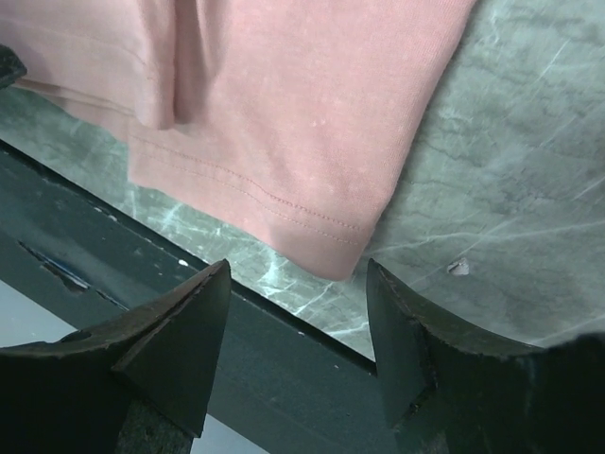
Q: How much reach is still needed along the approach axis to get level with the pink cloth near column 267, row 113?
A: 5.1 cm
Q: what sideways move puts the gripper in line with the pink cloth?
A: left: 1.2 cm
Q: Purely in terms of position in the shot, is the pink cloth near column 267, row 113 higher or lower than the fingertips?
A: higher
